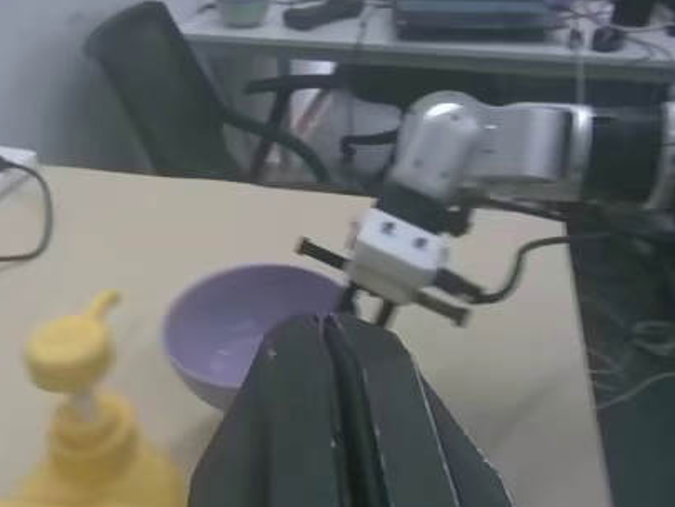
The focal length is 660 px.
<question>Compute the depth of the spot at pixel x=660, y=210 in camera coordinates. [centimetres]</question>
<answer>40.6cm</answer>
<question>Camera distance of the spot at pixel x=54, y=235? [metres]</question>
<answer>0.710m</answer>
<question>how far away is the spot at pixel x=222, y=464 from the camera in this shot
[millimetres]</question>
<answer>66mm</answer>
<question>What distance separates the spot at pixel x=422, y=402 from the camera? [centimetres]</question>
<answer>7.3cm</answer>
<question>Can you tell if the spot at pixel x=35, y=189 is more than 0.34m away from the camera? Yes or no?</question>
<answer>Yes</answer>
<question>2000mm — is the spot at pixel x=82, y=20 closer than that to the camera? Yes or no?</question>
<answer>Yes</answer>
